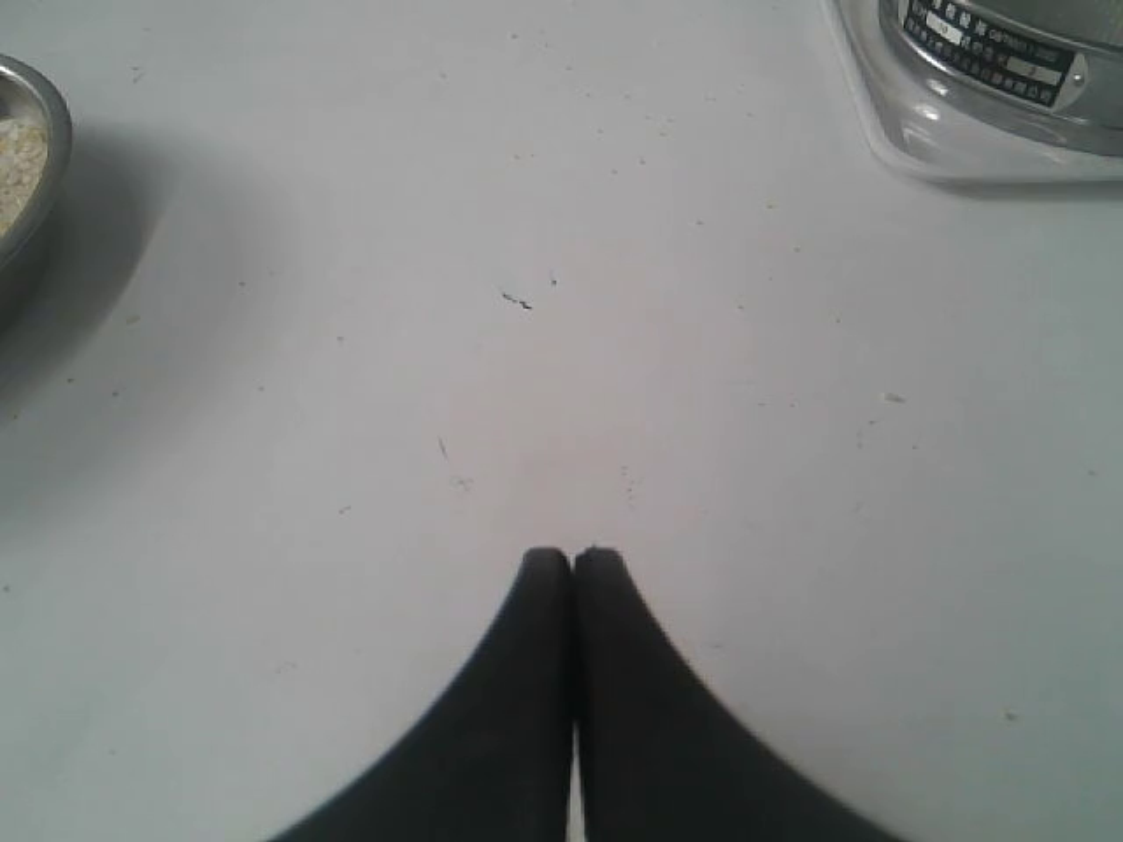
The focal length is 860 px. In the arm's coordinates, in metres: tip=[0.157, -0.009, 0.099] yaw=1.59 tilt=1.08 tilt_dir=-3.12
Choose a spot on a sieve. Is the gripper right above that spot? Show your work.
Sieve: pixel (1001, 27)
Spot straight below the gripper: (562, 825)
Error right in the picture ≈ 0.170 m
Error up in the picture ≈ 0.276 m
Picture right, in the arm's axes = (cos(yaw), sin(yaw)) = (cos(1.59), sin(1.59)) = (-0.019, 1.000)
Picture up, in the arm's axes = (-sin(yaw), cos(yaw)) = (-1.000, -0.019)
Move = error right × picture right + error up × picture up = 0.170 × (-0.019, 1.000) + 0.276 × (-1.000, -0.019) = (-0.279, 0.165) m
Goal = tip + move = (0.157, -0.009) + (-0.279, 0.165) = (-0.122, 0.156) m
Length of the move = √((-0.279)² + 0.165²) = 0.324 m
Lined up (within 0.02 m)? 0.324 ≥ 0.02, so no
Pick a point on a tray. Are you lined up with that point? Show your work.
Tray: pixel (950, 155)
Spot straight below the gripper: (562, 825)
Error right in the picture ≈ 0.160 m
Error up in the picture ≈ 0.256 m
Picture right, in the arm's axes = (cos(yaw), sin(yaw)) = (cos(1.59), sin(1.59)) = (-0.019, 1.000)
Picture up, in the arm's axes = (-sin(yaw), cos(yaw)) = (-1.000, -0.019)
Move = error right × picture right + error up × picture up = 0.160 × (-0.019, 1.000) + 0.256 × (-1.000, -0.019) = (-0.259, 0.155) m
Goal = tip + move = (0.157, -0.009) + (-0.259, 0.155) = (-0.102, 0.146) m
Length of the move = √((-0.259)² + 0.155²) = 0.302 m
Lined up (within 0.02 m)? 0.302 ≥ 0.02, so no
